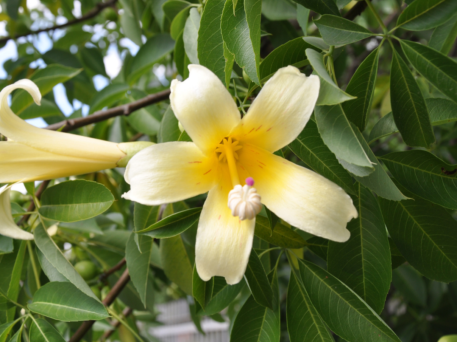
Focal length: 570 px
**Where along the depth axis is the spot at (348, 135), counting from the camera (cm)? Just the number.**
27.4

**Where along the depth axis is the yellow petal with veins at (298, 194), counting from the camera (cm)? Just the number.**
28.3

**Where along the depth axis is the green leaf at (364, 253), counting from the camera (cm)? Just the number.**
32.5

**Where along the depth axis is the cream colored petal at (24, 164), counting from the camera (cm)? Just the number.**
35.0

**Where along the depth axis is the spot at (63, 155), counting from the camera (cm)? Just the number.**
35.8

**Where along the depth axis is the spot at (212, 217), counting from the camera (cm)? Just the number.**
29.3

